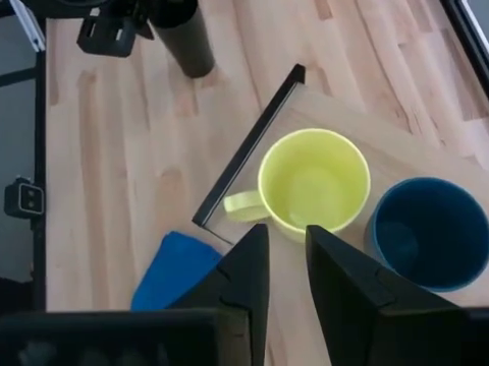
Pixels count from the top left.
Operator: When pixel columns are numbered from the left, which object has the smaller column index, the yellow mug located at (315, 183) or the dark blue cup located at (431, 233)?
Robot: the yellow mug
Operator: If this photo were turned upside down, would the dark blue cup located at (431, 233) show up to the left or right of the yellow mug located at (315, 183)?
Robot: left
